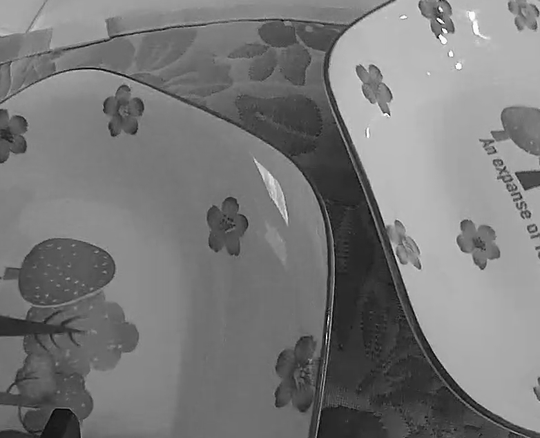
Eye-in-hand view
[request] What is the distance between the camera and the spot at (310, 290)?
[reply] approximately 10.4 cm
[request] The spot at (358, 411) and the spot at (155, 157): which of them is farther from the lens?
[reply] the spot at (155, 157)
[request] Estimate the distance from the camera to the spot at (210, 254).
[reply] approximately 13.2 cm
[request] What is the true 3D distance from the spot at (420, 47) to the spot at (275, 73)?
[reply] approximately 6.5 cm
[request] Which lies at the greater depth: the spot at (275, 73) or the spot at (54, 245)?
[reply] the spot at (275, 73)
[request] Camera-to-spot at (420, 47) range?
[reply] approximately 16.1 cm
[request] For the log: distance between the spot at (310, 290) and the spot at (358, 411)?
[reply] approximately 4.6 cm
